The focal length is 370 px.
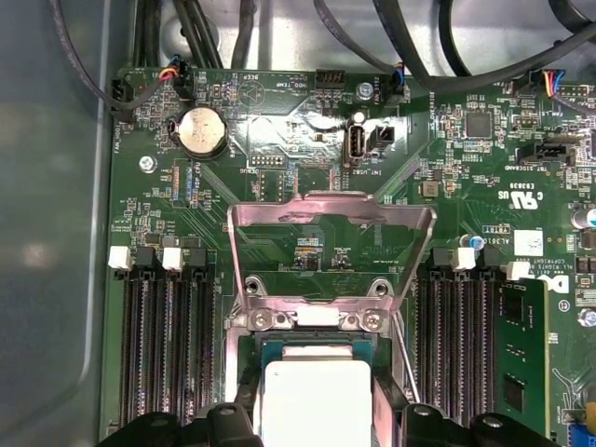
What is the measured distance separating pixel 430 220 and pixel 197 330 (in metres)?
0.111

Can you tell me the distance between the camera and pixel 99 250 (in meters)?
0.154

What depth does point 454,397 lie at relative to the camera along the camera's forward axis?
156 millimetres

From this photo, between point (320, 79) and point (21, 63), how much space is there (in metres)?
0.109

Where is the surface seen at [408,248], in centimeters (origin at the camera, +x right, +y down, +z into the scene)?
(4.9, 0.9, 16.2)

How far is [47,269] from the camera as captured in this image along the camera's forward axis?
12.3 cm

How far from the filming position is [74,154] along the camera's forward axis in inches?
5.36

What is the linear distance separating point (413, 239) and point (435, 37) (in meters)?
0.102

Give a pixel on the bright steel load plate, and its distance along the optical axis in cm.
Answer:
[331, 219], 16.2 cm

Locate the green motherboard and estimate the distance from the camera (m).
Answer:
(280, 103), 0.164 m

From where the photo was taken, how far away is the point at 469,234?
0.163 m

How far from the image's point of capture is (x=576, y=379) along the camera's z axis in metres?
0.161

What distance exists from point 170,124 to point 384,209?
0.324ft

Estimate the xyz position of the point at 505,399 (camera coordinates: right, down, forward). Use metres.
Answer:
(0.084, 0.069, 0.148)

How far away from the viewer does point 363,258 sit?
0.162 metres

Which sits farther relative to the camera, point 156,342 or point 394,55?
point 394,55

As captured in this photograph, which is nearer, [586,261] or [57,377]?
[57,377]

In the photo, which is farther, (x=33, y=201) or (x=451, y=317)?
(x=451, y=317)

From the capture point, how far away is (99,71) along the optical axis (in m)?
0.153
